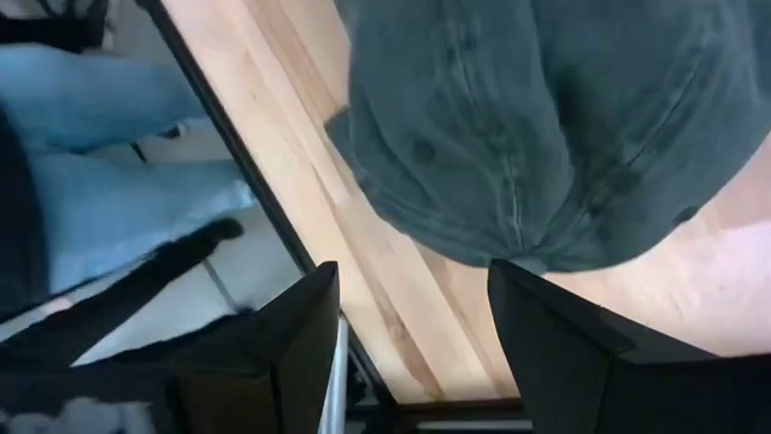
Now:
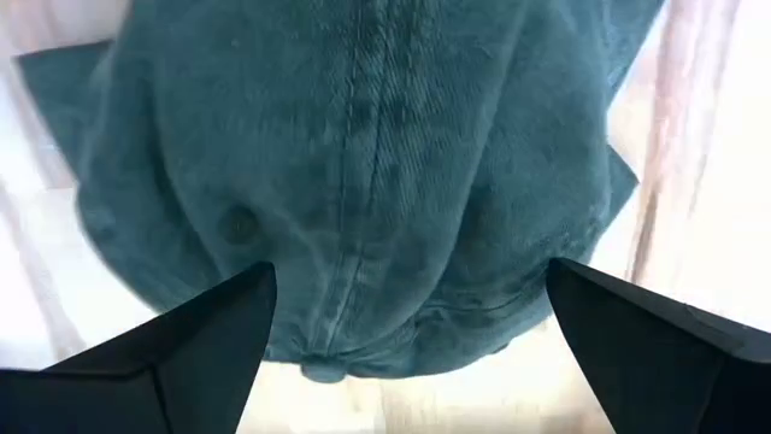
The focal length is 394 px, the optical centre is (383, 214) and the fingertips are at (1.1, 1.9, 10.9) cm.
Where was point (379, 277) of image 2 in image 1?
[524, 166]
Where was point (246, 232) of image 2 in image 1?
[428, 156]
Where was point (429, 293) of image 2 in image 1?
[564, 165]
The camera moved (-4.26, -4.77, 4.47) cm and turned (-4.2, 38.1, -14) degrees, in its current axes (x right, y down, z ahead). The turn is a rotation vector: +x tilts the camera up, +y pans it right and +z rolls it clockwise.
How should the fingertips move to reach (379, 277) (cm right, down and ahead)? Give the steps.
Match in image 1: (524, 166)
Lens distortion: small
Corrected for the turn = (524, 166) rotated by (4.2, -38.1, 14) degrees = (266, 139)
Disparity in y = 139 − 277 = -138 px
Pixels from centre = 139 − 214 = -75 px
Depth = (focal length × move down − pixels from centre × move ahead) / disparity = (394 × (-4.77) − (-75) × 4.47) / (-138) = (-1879.38 − (-335.25)) / (-138) = -1544.13 / (-138) = 11.2 cm
Right of the camera = (x − centre x) × depth / focal length = (379 − 383) × 11.2 / 394 = -0.1 cm
Down from the camera = (y − centre y) × depth / focal length = (277 − 214) × 11.2 / 394 = 1.8 cm
Offset = (right, down, depth) − fingertips = (-0.1, 1.8, 11.2) − (1.1, 1.9, 10.9) = (-1.2, -0.1, 0.3) cm
Is that point where the fingertips would close? yes
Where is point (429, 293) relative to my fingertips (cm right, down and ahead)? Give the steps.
Match in image 1: (564, 165)
Lens distortion: small
Corrected for the turn = (564, 165) rotated by (4.2, -38.1, 14) degrees = (301, 150)
Disparity in y = 150 − 293 = -143 px
Pixels from centre = 150 − 214 = -64 px
Depth = (focal length × move down − pixels from centre × move ahead) / disparity = (394 × (-4.77) − (-64) × 4.47) / (-143) = (-1879.38 − (-286.08)) / (-143) = -1593.3 / (-143) = 11.1 cm
Right of the camera = (x − centre x) × depth / focal length = (429 − 383) × 11.1 / 394 = 1.3 cm
Down from the camera = (y − centre y) × depth / focal length = (293 − 214) × 11.1 / 394 = 2.2 cm
Offset = (right, down, depth) − fingertips = (1.3, 2.2, 11.1) − (1.1, 1.9, 10.9) = (0.2, 0.3, 0.2) cm
Is that point where the fingertips would close? yes
